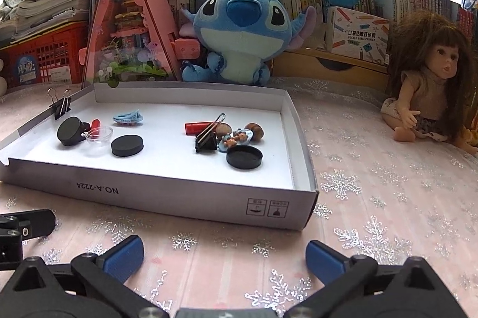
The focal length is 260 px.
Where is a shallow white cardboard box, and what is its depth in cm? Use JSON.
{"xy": [161, 197], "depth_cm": 16.5}
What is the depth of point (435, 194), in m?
0.21
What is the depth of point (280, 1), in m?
0.40
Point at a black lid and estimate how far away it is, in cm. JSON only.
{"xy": [244, 157], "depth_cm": 23.2}
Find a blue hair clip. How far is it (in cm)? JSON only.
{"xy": [128, 117], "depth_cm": 28.2}
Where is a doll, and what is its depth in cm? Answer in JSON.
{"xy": [436, 79], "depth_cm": 29.5}
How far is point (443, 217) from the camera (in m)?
0.18
